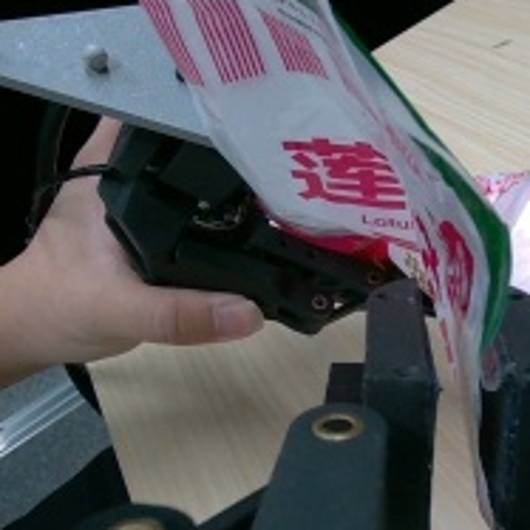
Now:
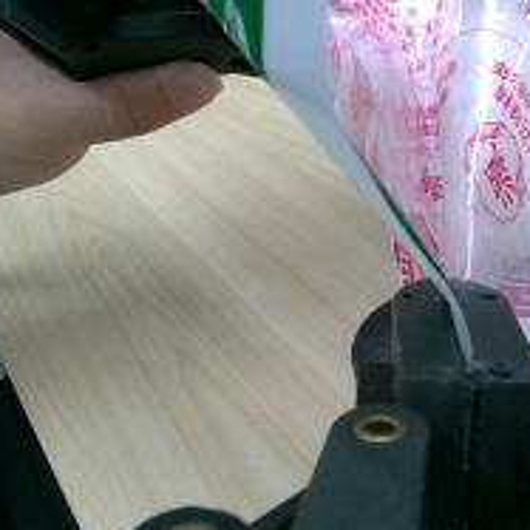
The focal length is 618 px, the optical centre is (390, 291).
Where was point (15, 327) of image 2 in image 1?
[127, 415]
